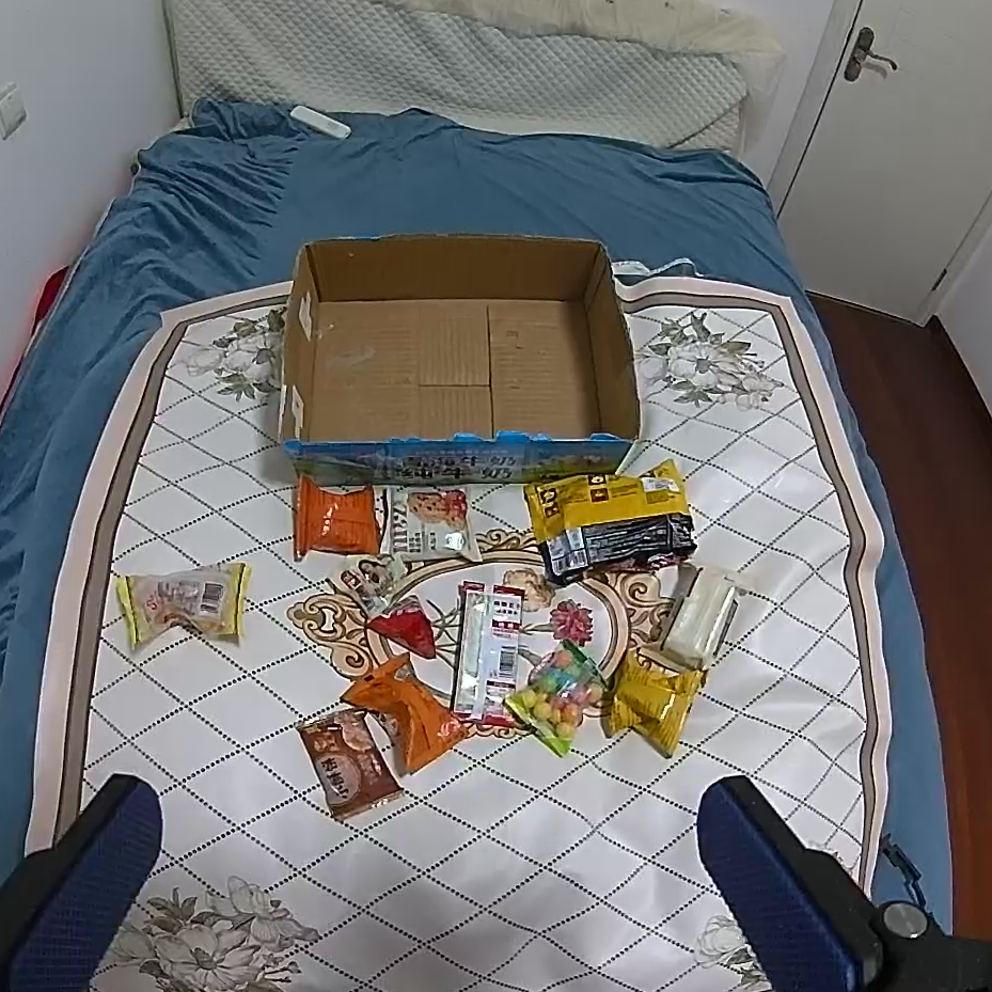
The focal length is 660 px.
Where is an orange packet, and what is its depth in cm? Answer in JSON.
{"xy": [332, 517], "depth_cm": 52.0}
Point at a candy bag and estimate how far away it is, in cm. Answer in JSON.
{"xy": [556, 698], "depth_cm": 47.4}
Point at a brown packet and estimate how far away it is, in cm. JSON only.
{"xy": [350, 762], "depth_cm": 43.0}
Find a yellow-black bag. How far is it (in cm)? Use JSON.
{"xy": [610, 508], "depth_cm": 50.4}
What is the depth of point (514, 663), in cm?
48.8
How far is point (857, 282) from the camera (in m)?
1.717
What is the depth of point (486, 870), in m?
0.401
